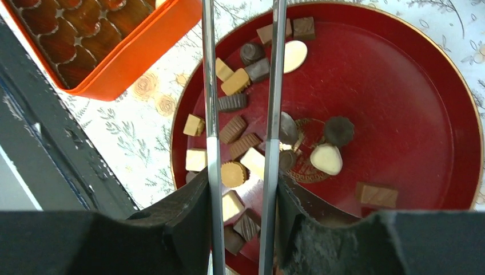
If the image were mistakenly rotated a full 360 degrees, which side of centre would the orange tray near [154, 36] land on, right or left?
(A) left (B) right
A
Would shoving the red plate near [376, 77] leftward bring it closer to the middle of the picture?
(A) no (B) yes
B
